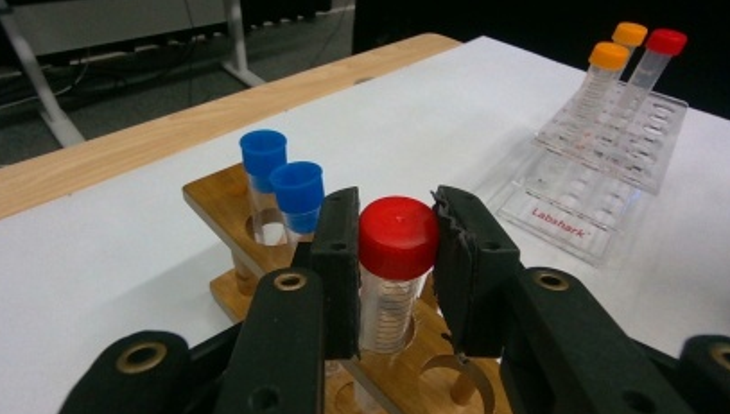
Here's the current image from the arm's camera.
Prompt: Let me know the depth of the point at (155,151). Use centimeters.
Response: 36.1 centimeters

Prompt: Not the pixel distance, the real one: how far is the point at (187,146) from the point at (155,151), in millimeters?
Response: 29 millimeters

